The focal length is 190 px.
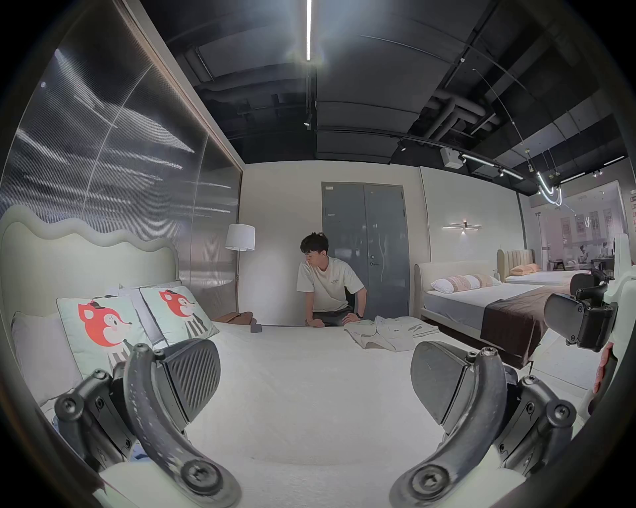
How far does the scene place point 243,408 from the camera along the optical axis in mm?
416

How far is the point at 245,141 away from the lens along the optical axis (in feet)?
10.048

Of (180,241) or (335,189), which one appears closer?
(180,241)

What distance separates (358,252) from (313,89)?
2380 millimetres

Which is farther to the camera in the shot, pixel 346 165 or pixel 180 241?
pixel 346 165

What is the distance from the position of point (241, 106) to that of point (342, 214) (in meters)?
2.697

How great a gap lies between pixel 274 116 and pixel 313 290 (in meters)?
3.263

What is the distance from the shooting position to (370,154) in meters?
2.831

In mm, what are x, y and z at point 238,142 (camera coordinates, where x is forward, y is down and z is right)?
(3063, -2179, -1570)

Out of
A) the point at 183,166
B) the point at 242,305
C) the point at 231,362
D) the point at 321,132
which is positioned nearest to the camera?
the point at 231,362

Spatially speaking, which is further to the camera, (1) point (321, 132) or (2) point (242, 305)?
(2) point (242, 305)

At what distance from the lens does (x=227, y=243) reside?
2099 mm

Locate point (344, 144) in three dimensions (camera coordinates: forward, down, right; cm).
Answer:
(259.2, -170.0, 39.4)

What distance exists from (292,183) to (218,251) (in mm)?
1632

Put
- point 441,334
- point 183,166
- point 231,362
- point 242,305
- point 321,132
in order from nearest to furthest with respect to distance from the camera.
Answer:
point 231,362 < point 441,334 < point 183,166 < point 321,132 < point 242,305

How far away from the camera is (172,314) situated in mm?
780

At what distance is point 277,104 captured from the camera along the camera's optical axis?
8.430 ft

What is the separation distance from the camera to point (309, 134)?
10.061 feet

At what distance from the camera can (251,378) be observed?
0.597 meters

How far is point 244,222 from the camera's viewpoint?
2.899 m

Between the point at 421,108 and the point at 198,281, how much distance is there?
3.286m

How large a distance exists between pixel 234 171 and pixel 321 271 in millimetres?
2305

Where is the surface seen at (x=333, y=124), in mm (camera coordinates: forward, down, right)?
(2126, -1731, 202)
